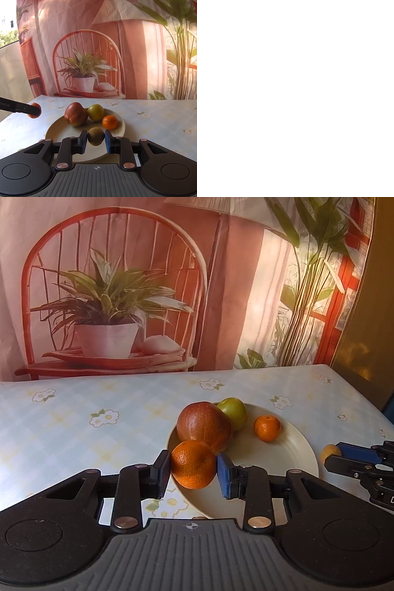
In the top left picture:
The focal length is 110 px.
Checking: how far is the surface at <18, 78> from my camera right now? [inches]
34.5 inches
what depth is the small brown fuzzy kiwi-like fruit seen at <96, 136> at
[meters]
0.126 meters
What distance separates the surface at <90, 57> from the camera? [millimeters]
525 millimeters
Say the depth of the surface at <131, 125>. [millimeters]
282 millimeters
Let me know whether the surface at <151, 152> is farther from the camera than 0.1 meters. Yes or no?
no
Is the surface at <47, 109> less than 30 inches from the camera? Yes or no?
yes
